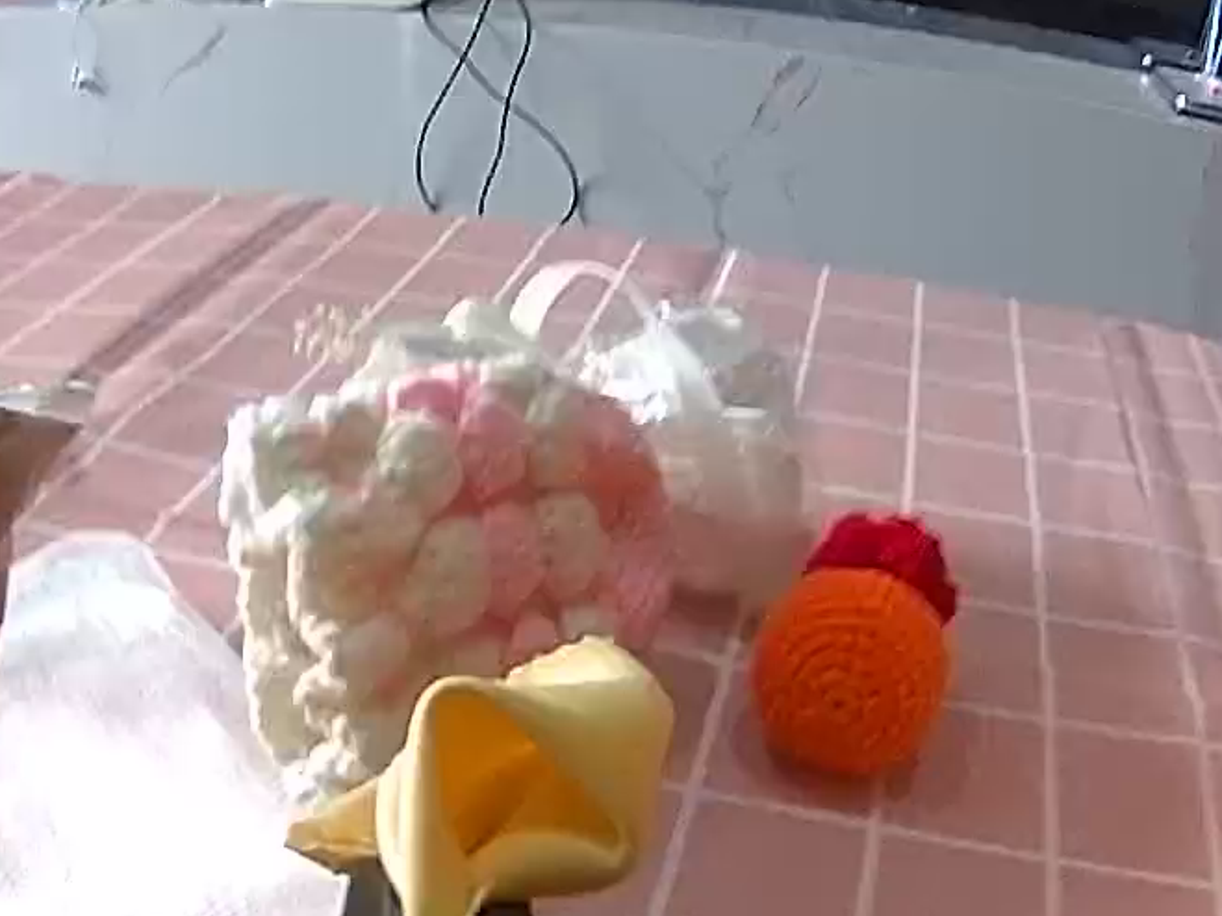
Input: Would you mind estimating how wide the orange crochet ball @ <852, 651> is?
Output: I'd say 3.9 centimetres.
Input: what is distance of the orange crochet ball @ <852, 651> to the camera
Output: Somewhere near 27.1 centimetres.
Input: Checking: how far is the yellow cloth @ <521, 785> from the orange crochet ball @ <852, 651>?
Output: The distance is about 16.4 centimetres.
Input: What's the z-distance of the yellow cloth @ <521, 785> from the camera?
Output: 12.5 centimetres.
